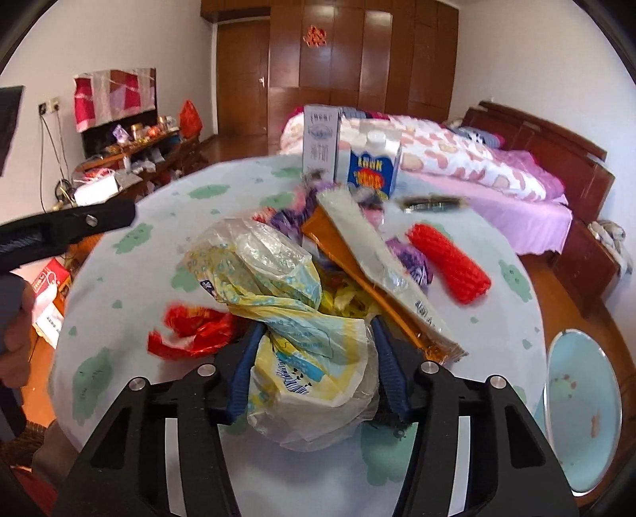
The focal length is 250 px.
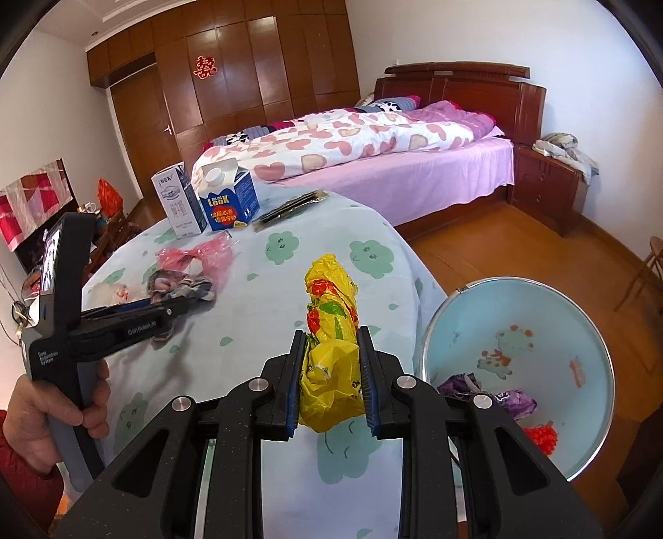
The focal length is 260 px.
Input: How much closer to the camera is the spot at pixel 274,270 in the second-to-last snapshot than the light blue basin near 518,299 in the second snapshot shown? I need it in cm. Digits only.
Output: 12.4
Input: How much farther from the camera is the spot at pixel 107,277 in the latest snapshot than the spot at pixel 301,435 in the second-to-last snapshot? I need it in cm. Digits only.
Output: 27.1
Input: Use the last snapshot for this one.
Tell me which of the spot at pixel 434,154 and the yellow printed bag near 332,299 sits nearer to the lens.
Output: yellow printed bag near 332,299
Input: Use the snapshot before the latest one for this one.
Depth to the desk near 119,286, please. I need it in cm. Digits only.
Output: 18.7
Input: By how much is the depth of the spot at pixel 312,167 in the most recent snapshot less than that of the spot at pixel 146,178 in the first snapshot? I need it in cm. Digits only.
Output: 15.9
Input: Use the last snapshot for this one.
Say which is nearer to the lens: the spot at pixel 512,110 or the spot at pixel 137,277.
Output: spot at pixel 137,277
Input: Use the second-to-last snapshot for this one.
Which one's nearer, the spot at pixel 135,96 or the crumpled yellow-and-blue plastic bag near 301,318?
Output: crumpled yellow-and-blue plastic bag near 301,318
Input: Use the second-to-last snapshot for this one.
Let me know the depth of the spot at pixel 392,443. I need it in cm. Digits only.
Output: 10.6
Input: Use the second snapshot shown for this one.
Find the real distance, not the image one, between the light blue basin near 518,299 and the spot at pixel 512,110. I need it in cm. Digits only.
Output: 187.9
